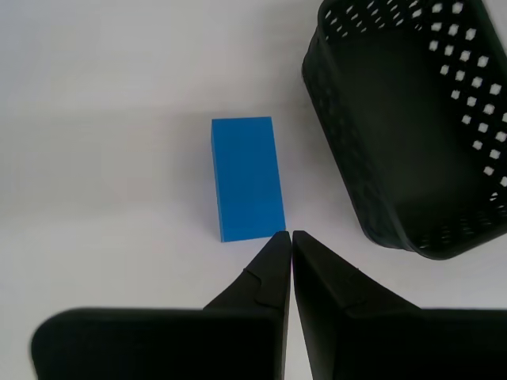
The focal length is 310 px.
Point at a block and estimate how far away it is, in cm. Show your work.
Pixel: (247, 178)
Opposite edges: (240, 119), (253, 238)
Size in pixels = sqrt((253 - 240)^2 + (238 - 119)^2) = 120 px
Real size ≈ 7.9 cm
Distance = focal length * real size / size in pixels = 310 * 7.9 / 120 = 20.4 cm
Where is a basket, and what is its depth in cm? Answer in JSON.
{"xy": [405, 75], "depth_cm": 27.8}
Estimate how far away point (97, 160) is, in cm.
22.9
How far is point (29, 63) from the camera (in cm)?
23.1
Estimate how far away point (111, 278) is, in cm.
21.9
